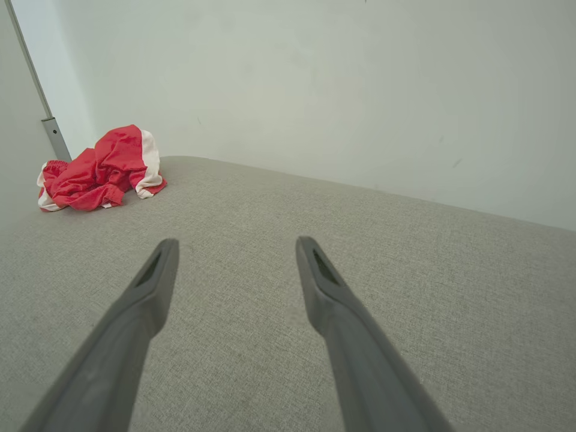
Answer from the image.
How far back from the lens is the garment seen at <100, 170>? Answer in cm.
I'd say 43.2 centimeters.
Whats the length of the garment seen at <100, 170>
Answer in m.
It measures roughly 0.180 meters.
